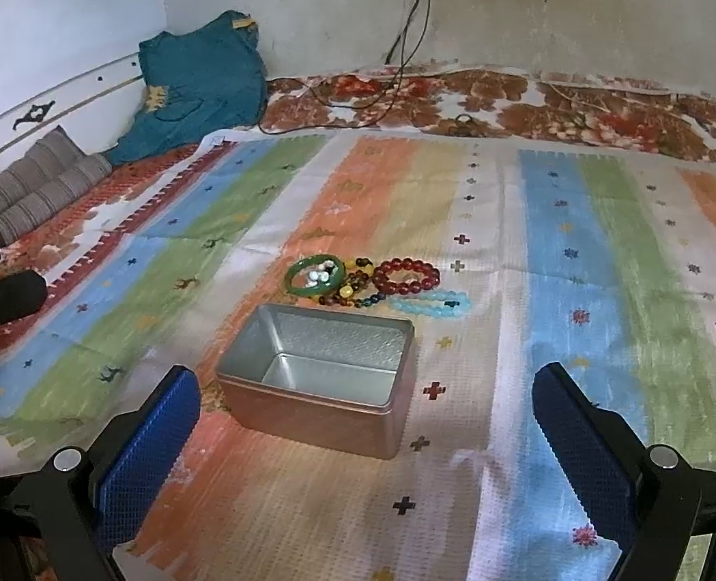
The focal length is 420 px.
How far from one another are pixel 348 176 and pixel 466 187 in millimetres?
200

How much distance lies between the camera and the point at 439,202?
1.961 feet

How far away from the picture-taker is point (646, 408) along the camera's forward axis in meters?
0.299

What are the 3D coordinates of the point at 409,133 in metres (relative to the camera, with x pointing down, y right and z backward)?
(-0.327, 0.107, -0.829)

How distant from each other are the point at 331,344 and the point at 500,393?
0.512 ft

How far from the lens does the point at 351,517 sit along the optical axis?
26.9cm

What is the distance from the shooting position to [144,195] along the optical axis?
2.477ft

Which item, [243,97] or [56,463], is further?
[243,97]

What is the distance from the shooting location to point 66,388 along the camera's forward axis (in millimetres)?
374

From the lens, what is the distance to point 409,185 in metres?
0.650

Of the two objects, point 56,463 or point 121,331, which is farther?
point 121,331

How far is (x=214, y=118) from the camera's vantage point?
95.0 centimetres

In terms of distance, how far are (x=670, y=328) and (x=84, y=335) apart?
2.229 ft

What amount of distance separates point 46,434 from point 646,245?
0.749 metres

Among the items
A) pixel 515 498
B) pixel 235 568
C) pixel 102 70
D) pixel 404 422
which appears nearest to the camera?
pixel 235 568

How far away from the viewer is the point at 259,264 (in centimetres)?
52.8

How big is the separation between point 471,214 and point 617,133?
49.1 cm

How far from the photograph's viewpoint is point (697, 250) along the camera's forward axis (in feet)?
1.469

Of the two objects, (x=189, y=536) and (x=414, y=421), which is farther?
(x=414, y=421)

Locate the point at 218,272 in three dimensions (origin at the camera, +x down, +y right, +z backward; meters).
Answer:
(-0.021, -0.179, -0.521)

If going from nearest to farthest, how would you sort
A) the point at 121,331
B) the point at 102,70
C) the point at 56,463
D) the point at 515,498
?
the point at 56,463, the point at 515,498, the point at 121,331, the point at 102,70

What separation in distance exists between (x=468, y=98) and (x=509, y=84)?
11.9cm

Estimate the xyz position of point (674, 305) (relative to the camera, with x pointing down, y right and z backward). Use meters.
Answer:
(0.025, 0.361, -0.383)
